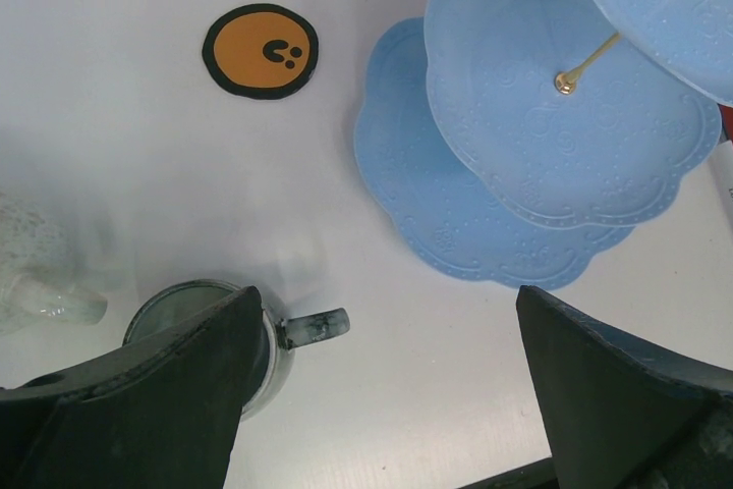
how far is the white mug at <21, 290> in front of gripper along the direction its pointing
No need to be exact. 0.05 metres
Where does the white mug at <21, 290> sit, left or right, with respect to the gripper? left
